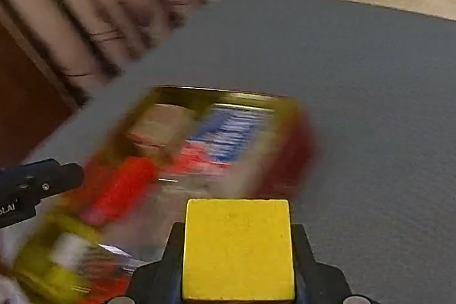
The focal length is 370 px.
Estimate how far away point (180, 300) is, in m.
0.087
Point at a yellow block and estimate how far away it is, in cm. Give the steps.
Pixel: (237, 254)
Edge pixels: (184, 250), (291, 252)
Size in the image = sqrt((291 - 184)**2 + (252 - 250)**2) = 107 px
Actual size ~ 2.9 cm
Distance = focal length * actual size / size in the image = 370 * 2.9 / 107 = 10.0 cm
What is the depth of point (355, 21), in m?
0.397
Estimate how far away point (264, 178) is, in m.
0.240
